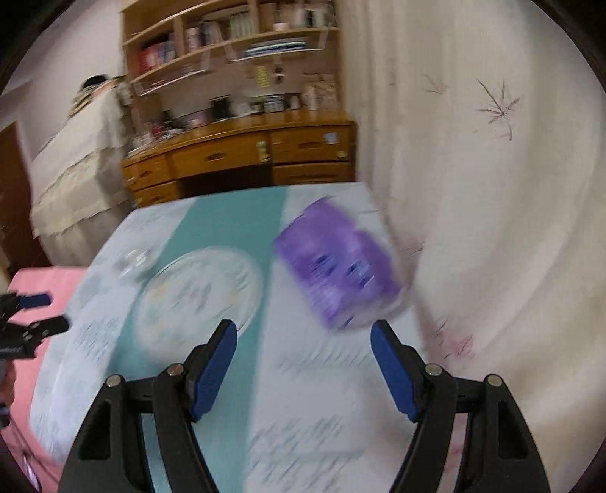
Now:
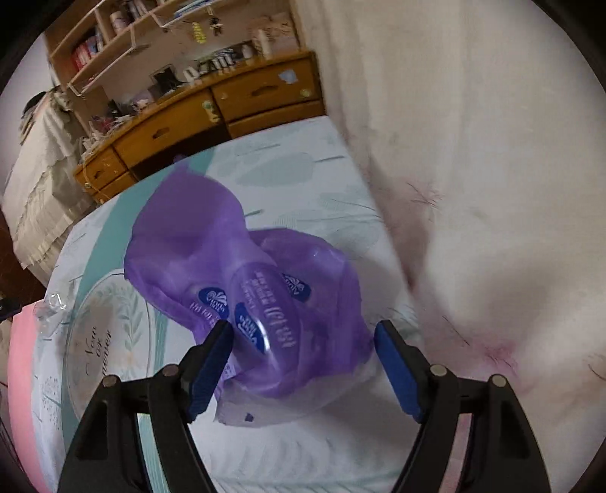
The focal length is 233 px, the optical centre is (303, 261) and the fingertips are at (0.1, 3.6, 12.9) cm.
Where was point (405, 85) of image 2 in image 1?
[416, 176]
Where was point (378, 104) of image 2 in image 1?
[399, 182]
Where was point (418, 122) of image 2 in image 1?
[420, 197]
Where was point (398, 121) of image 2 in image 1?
[408, 195]
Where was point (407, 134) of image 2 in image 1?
[412, 203]
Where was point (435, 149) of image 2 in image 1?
[425, 214]
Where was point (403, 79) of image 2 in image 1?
[416, 172]
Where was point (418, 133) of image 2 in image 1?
[418, 204]
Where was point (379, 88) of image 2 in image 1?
[401, 173]
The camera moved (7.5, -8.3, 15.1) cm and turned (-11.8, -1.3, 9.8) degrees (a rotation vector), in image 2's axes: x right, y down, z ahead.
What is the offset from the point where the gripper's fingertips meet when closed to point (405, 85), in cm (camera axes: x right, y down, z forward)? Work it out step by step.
Same point in image 1: (416, 176)
Lens distortion: too large to triangulate
Depth: about 15.0 cm
Right of the camera: about 9.2 cm
Down from the camera: about -15.9 cm
From the fingertips = (right, down, depth) - fingertips = (9.2, -15.9, 15.0) - (0.1, 3.6, 12.9) = (9.1, -19.5, 2.1) cm
If I closed now, would that point be between the fingertips? no
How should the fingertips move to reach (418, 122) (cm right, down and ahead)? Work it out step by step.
Same point in image 1: (420, 197)
Lens distortion: too large to triangulate
Depth: about 15.6 cm
Right of the camera: about 9.9 cm
Down from the camera: about -12.0 cm
From the fingertips = (right, down, depth) - fingertips = (9.9, -12.0, 15.6) - (0.1, 3.6, 12.9) = (9.8, -15.6, 2.7) cm
If I closed now, would that point be between the fingertips? no
